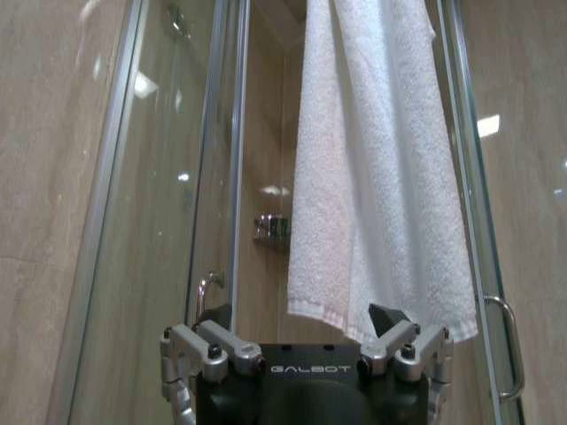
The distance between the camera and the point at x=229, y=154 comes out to 56 centimetres.
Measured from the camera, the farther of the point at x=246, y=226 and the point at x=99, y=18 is the point at x=246, y=226.
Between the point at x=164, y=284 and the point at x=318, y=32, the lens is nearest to the point at x=318, y=32.
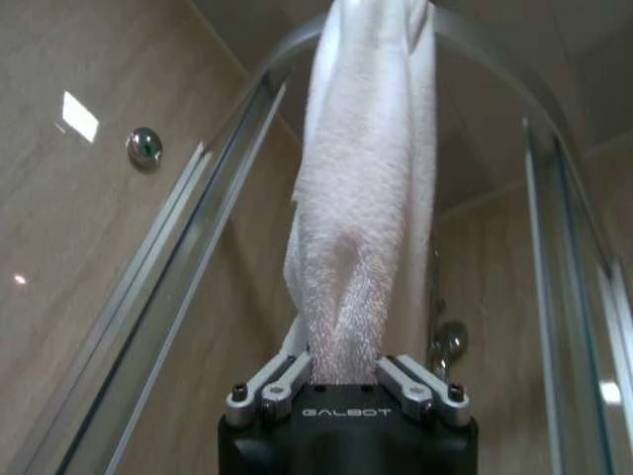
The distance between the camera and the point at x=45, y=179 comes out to 78 centimetres.
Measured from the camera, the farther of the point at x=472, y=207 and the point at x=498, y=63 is the point at x=472, y=207.
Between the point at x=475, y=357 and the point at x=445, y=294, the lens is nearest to the point at x=475, y=357.
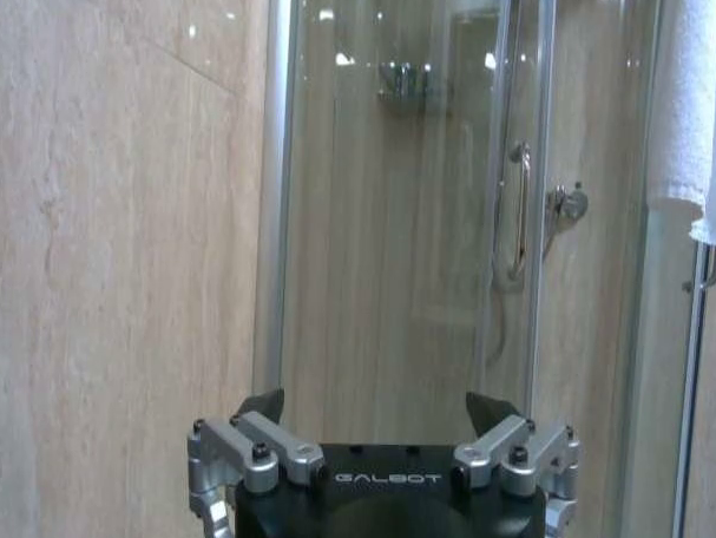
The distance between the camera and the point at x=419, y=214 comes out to 63 centimetres.
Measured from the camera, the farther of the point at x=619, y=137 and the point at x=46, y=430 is the point at x=619, y=137.
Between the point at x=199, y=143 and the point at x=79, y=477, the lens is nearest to the point at x=79, y=477.
